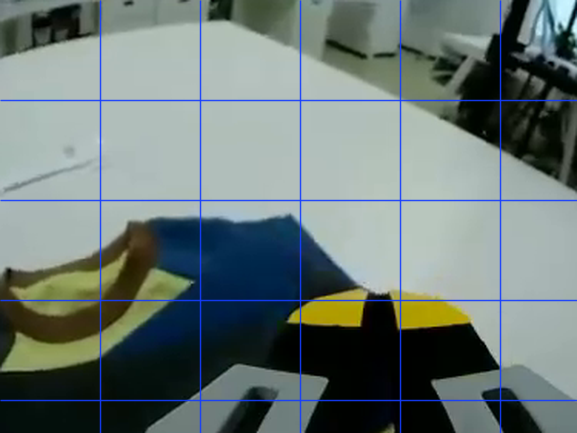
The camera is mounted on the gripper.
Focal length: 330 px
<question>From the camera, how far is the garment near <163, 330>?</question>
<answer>0.168 metres</answer>
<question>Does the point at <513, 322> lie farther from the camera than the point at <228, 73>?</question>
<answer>No</answer>
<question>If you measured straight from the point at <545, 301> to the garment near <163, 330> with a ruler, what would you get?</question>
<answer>0.263 metres</answer>
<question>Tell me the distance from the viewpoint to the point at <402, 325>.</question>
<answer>0.083 metres</answer>
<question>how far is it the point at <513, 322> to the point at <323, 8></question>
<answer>3.001 metres</answer>
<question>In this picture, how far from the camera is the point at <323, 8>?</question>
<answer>2.490 metres</answer>
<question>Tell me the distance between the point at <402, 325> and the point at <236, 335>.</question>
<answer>0.113 metres</answer>
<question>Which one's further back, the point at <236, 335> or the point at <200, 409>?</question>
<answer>The point at <236, 335></answer>
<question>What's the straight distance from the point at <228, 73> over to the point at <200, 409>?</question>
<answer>0.508 metres</answer>
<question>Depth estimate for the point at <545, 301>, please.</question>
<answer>0.191 metres</answer>
